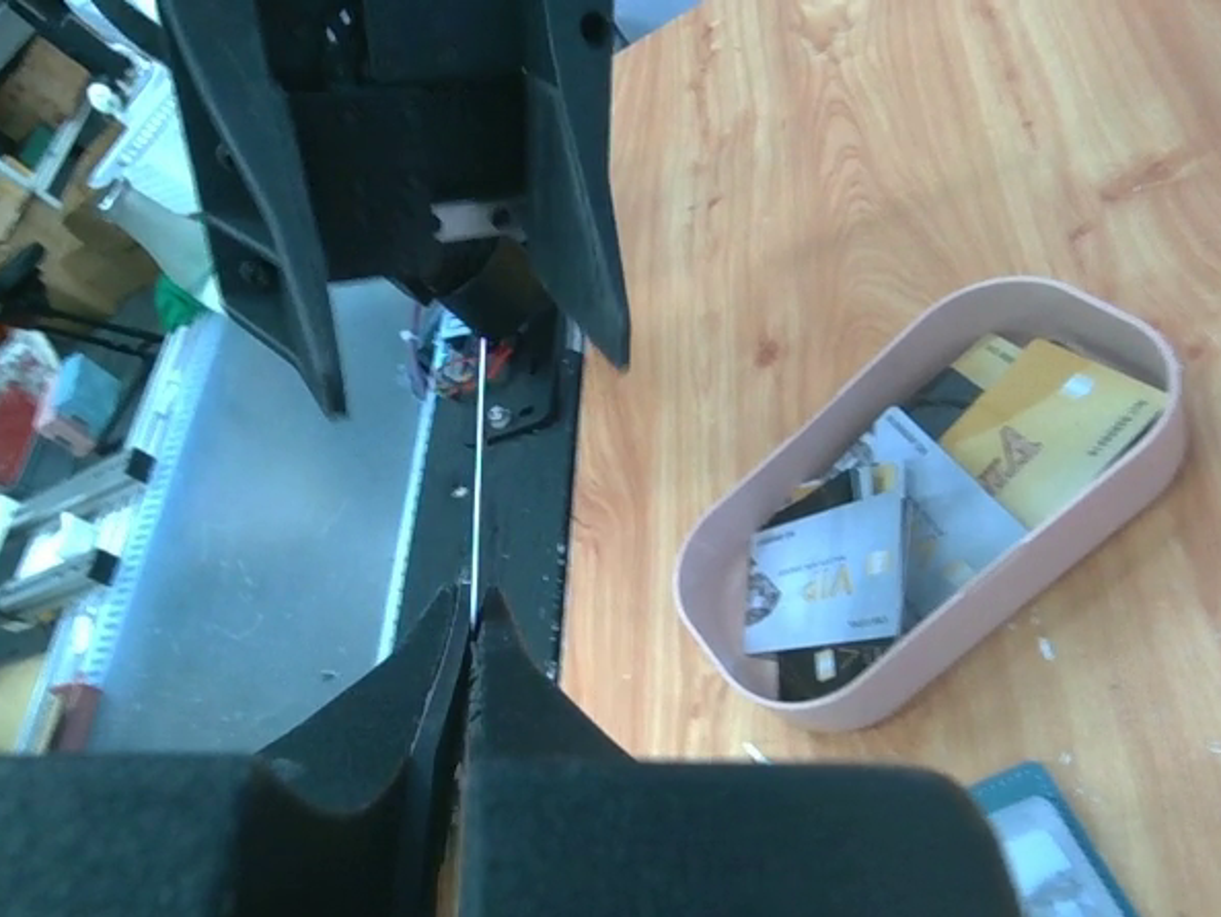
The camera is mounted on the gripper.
**Question:** How wide do my fingers need to spread to hold the card holder, in cm? No need to be exact. Just the number.
**Answer:** 11

**Question:** Whats the length of the card holder
(Unit: cm) No need to be exact. Just the number.
**Answer:** 19

